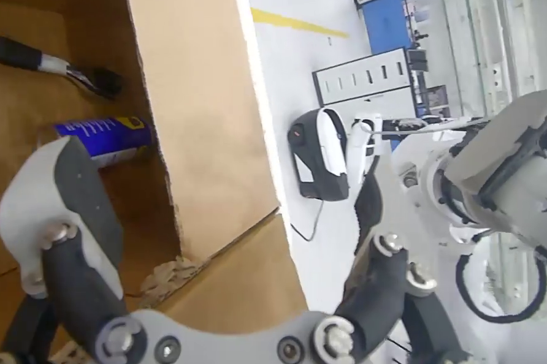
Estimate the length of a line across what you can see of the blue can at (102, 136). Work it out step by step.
Real span ≈ 4.3 cm
Opposite edges: (101, 119), (106, 165)
Span in the image = √((106 - 101)² + (165 - 119)²) = 46 px
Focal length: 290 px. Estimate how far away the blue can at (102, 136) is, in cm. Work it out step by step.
Depth = focal length × real span / span in the image = 290 × 4.3 / 46 = 27.1 cm
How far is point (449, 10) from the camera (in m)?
5.547
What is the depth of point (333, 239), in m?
2.709
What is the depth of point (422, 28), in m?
5.855
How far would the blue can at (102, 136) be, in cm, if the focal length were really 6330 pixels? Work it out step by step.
Depth = focal length × real span / span in the image = 6330 × 4.3 / 46 = 591.7 cm
